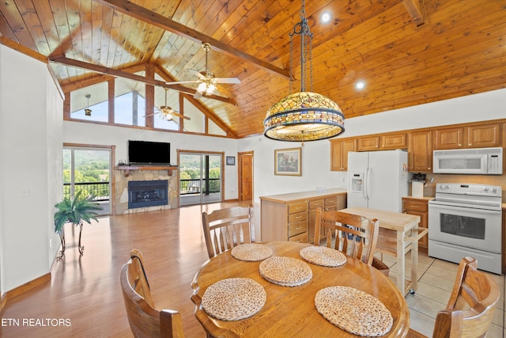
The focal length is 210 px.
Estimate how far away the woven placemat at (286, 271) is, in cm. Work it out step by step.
Edges: (259, 266), (312, 275)
Physical size ~ 32.6 cm
Apparent size = sqrt((312 - 259)**2 + (275 - 266)**2) = 54 px
Depth = focal length * physical size / apparent size = 210 * 32.6 / 54 = 126.8 cm
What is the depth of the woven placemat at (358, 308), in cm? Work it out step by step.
Edges: (316, 293), (392, 327)
Physical size ~ 36.2 cm
Apparent size = sqrt((392 - 316)**2 + (327 - 293)**2) = 83 px
Depth = focal length * physical size / apparent size = 210 * 36.2 / 83 = 91.6 cm
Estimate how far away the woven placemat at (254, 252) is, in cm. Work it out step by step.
Edges: (230, 252), (273, 252)
Physical size ~ 31.7 cm
Apparent size = 273 - 230 = 43 px
Depth = focal length * physical size / apparent size = 210 * 31.7 / 43 = 154.8 cm
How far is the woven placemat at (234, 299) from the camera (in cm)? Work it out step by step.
Edges: (201, 299), (266, 299)
Physical size ~ 30.9 cm
Apparent size = 266 - 201 = 65 px
Depth = focal length * physical size / apparent size = 210 * 30.9 / 65 = 99.8 cm
